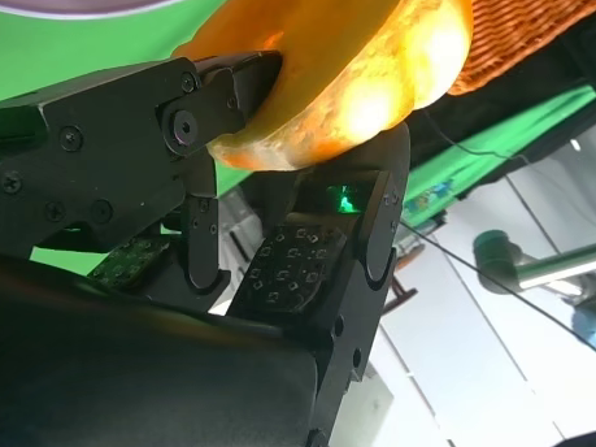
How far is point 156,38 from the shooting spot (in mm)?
265

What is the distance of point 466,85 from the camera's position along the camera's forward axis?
0.396 m

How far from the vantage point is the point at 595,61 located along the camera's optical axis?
29.98 inches

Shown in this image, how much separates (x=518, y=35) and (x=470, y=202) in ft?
5.395

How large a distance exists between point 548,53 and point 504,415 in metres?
1.632

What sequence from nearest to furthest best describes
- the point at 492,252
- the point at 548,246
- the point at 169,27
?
the point at 169,27 < the point at 492,252 < the point at 548,246

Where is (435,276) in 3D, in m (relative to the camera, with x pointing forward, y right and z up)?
(2.036, 0.561, -0.214)

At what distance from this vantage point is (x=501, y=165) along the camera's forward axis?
1171 millimetres

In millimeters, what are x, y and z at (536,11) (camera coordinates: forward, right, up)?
(375, 183, 163)

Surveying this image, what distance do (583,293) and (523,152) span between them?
73.1 cm

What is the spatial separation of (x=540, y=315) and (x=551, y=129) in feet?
3.558

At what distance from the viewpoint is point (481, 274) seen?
4.867 ft

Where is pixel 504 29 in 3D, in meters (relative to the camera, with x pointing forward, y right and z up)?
(0.380, 0.159, 0.150)

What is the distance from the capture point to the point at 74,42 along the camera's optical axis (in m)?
0.237

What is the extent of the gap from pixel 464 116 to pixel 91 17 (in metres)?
0.730

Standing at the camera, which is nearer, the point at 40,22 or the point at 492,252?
the point at 40,22

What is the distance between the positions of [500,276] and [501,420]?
858 millimetres

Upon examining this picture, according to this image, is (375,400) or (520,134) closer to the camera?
(520,134)

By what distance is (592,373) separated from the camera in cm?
185.2

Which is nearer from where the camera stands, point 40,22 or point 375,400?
point 40,22

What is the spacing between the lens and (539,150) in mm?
1206

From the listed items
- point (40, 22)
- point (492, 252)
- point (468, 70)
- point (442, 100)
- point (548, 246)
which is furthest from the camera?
point (548, 246)

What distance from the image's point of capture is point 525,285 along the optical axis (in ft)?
4.651
